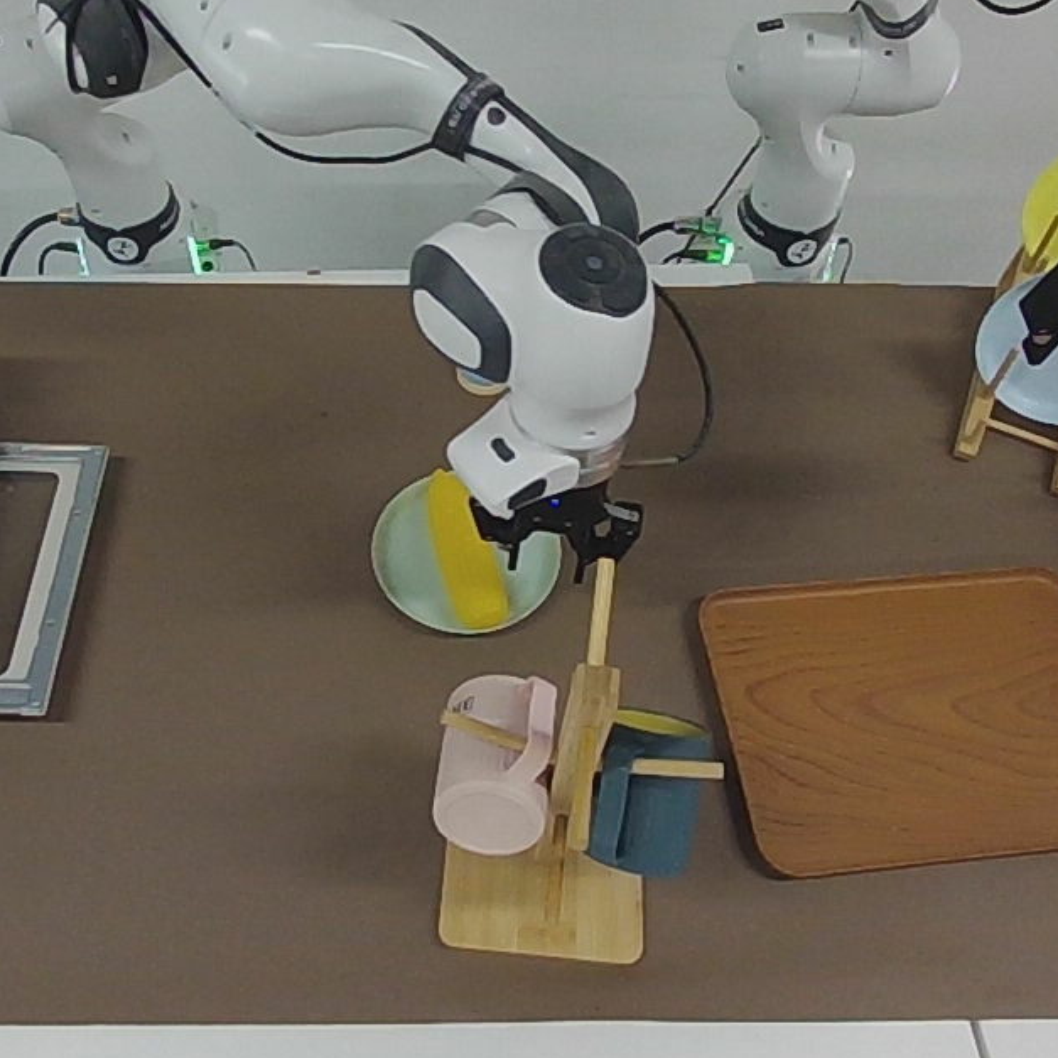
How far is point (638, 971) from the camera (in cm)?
80.5
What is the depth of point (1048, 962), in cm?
81.3
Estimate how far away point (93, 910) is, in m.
0.83
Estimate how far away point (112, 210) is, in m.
1.24
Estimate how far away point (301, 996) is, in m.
0.79
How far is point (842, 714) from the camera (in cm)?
92.6
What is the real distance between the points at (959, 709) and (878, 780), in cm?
11.1
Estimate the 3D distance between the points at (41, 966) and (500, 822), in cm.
39.4
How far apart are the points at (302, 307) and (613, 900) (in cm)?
73.3
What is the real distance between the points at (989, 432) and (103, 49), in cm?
93.4
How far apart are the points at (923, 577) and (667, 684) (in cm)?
28.2
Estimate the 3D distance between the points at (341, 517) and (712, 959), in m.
0.52
